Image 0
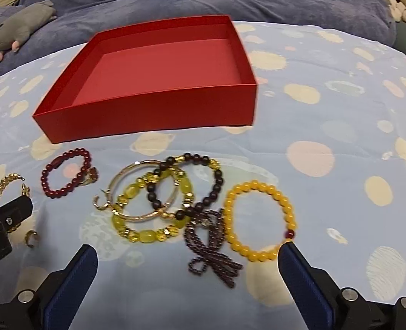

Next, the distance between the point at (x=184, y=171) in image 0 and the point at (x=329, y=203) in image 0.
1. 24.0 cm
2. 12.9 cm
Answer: 2
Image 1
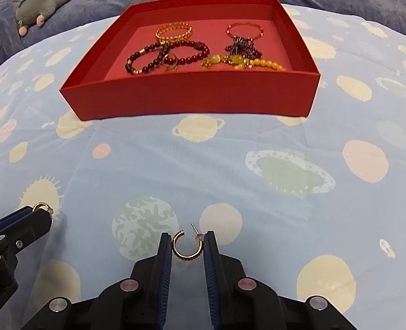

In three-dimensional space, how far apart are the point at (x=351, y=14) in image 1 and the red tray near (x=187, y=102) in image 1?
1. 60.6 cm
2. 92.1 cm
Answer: 2
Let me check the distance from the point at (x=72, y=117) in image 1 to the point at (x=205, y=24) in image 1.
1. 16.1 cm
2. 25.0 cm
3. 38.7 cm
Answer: 2
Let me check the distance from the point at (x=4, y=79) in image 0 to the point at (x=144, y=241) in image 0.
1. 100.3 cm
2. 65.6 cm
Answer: 2
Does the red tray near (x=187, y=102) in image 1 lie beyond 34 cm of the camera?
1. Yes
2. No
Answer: 2
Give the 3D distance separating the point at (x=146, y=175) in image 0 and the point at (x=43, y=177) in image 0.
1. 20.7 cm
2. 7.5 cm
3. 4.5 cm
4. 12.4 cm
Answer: 4
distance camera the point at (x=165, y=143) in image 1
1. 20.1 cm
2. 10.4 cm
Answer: 1
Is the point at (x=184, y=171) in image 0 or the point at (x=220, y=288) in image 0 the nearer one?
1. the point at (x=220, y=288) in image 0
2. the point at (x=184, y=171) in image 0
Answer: 1
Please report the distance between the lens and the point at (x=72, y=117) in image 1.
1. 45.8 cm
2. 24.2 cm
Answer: 2
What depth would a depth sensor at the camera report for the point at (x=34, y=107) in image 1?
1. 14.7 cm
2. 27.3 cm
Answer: 2
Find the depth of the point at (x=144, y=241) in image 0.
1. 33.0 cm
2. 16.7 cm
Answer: 2
